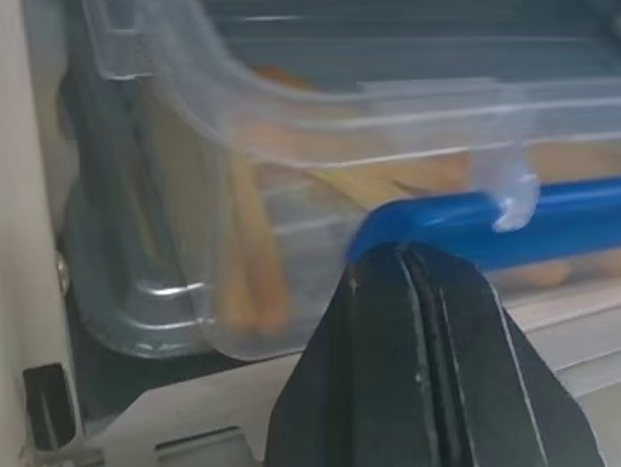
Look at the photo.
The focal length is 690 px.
**For the log: distance between the spot at pixel (x=485, y=227) and the spot at pixel (x=478, y=274)? Use cm.**
2.0

**What distance is the spot at pixel (x=409, y=422) from the camera at? Use cm.**
6.1

**In this image, which is closer: the spot at pixel (x=559, y=452) or the spot at pixel (x=4, y=263)?**
spot at pixel (x=559, y=452)

**Which lies at the greater depth: the spot at pixel (x=391, y=258) or the spot at pixel (x=168, y=452)?**
spot at pixel (x=168, y=452)

**So is the spot at pixel (x=485, y=227) further from the camera than 6 centimeters, would you say?**
yes

**What's the 3D distance the spot at pixel (x=168, y=452) to the spot at pixel (x=409, y=422)? Use cm.**
7.1

